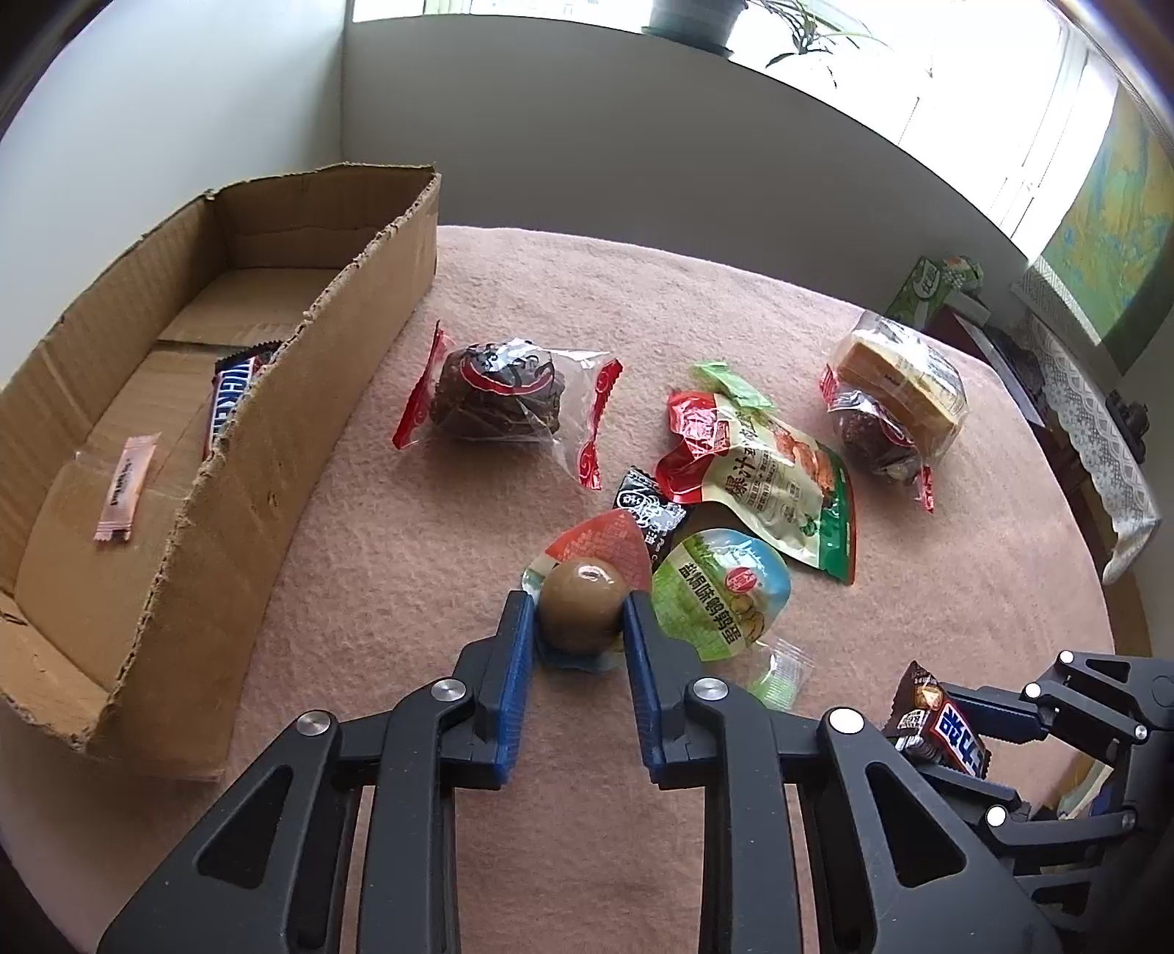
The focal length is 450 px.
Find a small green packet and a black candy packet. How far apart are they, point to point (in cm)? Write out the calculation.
Small green packet: pixel (723, 584), depth ≈ 12.6 cm
Black candy packet: pixel (637, 494), depth ≈ 15.5 cm
Offset in the image plane ≈ 3.4 cm
Depth offset = 15.5 − 12.6 = 2.9 cm
Straight-line distance = √(offset in the image plane² + depth offset²) = √(3.4² + 2.9²) = 4.5 cm
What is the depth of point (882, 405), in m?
0.191
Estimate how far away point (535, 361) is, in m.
0.146
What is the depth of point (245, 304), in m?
0.180
